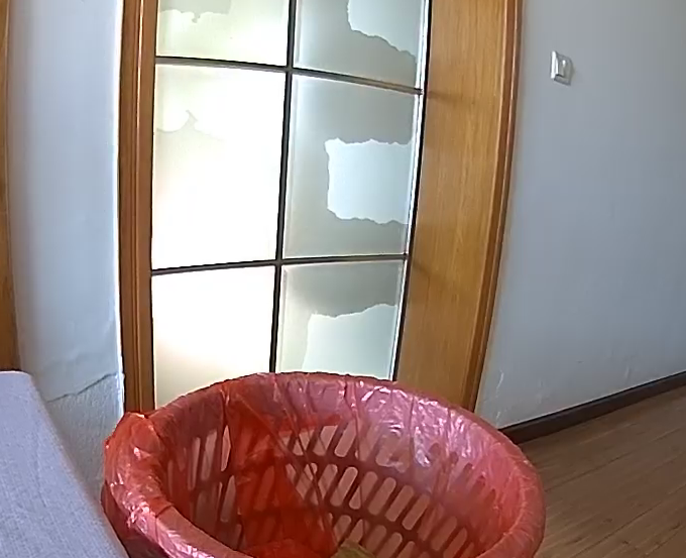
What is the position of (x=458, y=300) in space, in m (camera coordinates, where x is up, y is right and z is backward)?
(-0.053, 0.332, -1.782)

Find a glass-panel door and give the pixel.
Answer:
(295, 128)

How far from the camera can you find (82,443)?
1129 mm

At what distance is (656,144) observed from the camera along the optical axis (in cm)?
217.4

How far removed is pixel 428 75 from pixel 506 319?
0.76 m

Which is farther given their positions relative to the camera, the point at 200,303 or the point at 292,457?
the point at 200,303

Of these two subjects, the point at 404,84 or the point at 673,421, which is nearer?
the point at 404,84

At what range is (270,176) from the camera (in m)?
1.60

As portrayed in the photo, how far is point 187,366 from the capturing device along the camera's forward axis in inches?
62.23

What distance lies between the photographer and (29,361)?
1036 millimetres

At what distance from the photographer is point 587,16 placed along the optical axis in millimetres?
1780

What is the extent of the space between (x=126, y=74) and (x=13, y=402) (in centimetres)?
74.1

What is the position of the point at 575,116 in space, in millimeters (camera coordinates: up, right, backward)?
(538, 730, -1830)

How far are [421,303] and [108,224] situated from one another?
1063 millimetres

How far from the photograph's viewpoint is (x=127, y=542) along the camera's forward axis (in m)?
0.33

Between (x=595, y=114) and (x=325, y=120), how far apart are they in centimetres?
90.5

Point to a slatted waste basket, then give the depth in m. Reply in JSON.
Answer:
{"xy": [325, 481], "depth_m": 0.550}

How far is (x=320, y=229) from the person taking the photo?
68.19 inches

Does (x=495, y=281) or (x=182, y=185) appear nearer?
(x=182, y=185)
